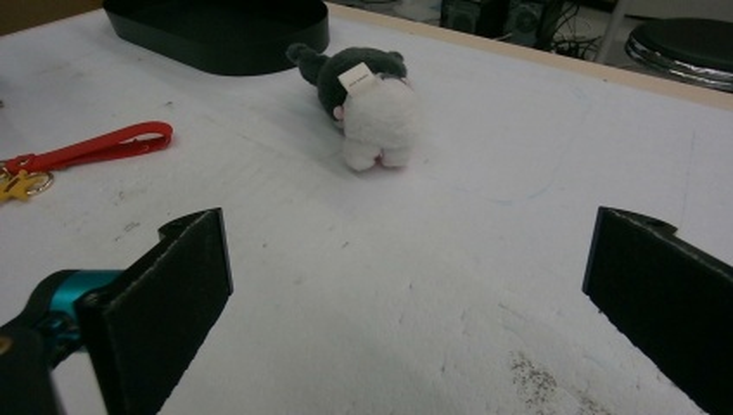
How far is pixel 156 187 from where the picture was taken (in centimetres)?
24.3

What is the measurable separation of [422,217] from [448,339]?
0.246ft

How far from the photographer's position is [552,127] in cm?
28.1

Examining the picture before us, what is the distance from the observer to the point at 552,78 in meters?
0.335

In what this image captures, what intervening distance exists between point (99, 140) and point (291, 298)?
0.191 metres

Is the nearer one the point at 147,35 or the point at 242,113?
the point at 242,113

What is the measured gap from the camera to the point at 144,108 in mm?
316

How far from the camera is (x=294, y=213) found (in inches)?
8.77

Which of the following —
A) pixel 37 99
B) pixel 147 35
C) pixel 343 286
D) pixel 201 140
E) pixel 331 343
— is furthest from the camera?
pixel 147 35

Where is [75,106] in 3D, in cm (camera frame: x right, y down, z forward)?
(-25.1, -8.7, 32.2)

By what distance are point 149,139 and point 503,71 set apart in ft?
1.002

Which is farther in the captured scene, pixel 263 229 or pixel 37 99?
pixel 37 99

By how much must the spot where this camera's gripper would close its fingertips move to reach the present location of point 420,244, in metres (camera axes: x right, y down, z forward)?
(0.021, 0.014, 0.092)

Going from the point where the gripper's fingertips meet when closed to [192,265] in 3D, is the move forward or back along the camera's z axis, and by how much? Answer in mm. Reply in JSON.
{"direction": "back", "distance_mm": 37}

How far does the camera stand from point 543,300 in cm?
17.8

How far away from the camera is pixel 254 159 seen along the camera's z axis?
26.1 cm

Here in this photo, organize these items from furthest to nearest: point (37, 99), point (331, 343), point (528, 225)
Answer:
point (37, 99) → point (528, 225) → point (331, 343)

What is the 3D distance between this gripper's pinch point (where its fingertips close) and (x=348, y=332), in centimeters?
7.8

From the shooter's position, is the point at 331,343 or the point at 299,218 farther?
the point at 299,218

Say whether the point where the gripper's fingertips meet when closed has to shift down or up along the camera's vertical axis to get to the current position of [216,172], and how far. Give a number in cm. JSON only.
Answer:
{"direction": "up", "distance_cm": 3.0}

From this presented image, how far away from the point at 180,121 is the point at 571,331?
300mm

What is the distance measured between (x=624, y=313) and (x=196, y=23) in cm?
52.1

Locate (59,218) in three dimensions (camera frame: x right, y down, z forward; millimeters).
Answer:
(-185, 7, 225)

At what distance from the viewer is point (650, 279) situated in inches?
2.94

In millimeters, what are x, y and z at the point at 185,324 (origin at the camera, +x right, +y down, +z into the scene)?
(-35, 23, 72)

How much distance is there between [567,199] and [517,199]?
0.030 meters

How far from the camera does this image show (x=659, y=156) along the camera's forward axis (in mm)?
253
